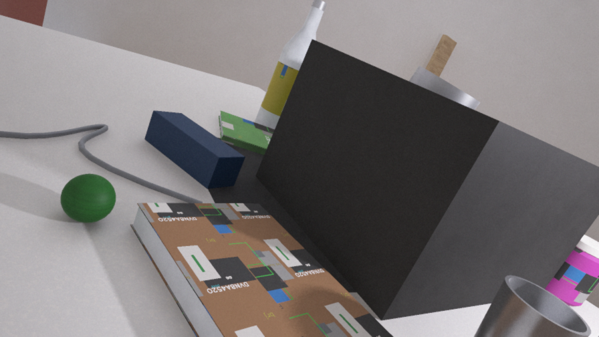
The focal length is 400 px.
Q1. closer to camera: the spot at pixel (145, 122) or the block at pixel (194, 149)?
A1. The block at pixel (194, 149) sits closer.

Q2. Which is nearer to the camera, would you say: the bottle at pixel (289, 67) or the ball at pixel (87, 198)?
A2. The ball is in front.

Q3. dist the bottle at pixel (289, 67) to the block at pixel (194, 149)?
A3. It's about 418 millimeters.

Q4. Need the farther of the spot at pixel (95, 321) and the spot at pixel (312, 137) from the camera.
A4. The spot at pixel (312, 137) is more distant.

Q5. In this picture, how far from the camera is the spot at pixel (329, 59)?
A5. Depth: 514 millimeters.

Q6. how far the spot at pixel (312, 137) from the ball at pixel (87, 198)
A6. 280 millimeters or so.

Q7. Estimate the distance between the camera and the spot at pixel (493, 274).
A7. The camera is 493 millimeters from the spot at pixel (493, 274).

